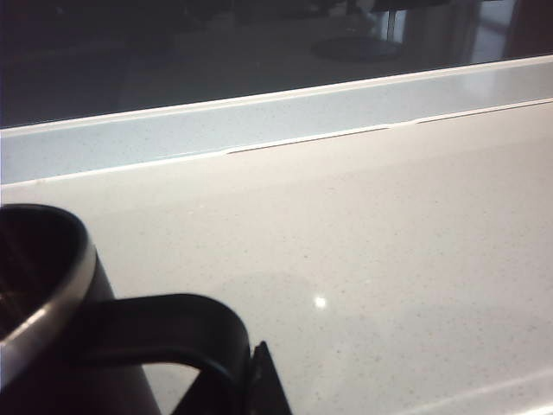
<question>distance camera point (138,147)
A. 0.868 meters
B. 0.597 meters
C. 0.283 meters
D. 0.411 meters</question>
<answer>D. 0.411 meters</answer>
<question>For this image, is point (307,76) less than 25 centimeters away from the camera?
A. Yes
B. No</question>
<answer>B. No</answer>
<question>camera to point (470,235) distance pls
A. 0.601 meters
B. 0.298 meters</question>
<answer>B. 0.298 meters</answer>
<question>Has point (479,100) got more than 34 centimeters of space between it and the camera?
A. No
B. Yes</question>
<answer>B. Yes</answer>
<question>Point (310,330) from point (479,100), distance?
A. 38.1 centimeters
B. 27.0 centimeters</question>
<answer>A. 38.1 centimeters</answer>
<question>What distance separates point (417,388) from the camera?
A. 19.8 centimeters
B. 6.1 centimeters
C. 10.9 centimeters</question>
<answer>A. 19.8 centimeters</answer>
